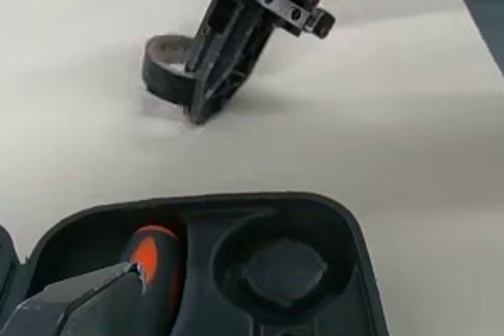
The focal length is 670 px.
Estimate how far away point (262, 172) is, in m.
0.341
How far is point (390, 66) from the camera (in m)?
0.398
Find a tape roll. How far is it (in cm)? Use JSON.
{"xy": [165, 74], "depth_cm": 35.4}
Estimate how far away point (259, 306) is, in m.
0.262
